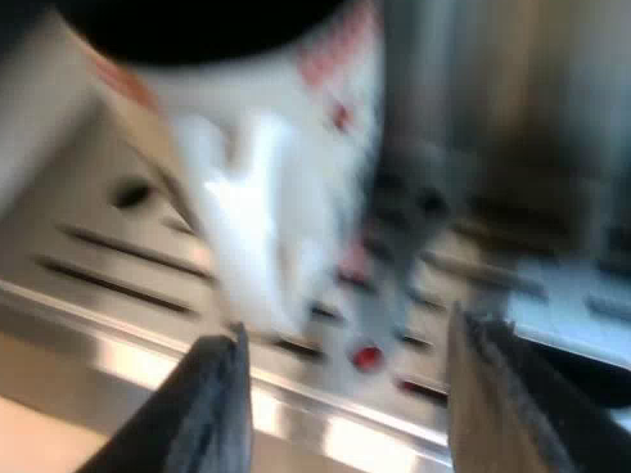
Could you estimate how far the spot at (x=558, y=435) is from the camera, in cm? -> Somewhere near 8.4 centimeters.
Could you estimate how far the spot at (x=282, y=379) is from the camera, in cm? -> Somewhere near 23.2 centimeters.
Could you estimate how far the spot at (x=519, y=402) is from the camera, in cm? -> Somewhere near 9.2 centimeters.
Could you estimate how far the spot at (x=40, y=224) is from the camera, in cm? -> Somewhere near 27.9 centimeters.
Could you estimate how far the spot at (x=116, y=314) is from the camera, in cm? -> Somewhere near 25.2 centimeters.
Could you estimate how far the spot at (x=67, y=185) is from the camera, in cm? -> Somewhere near 29.0 centimeters.
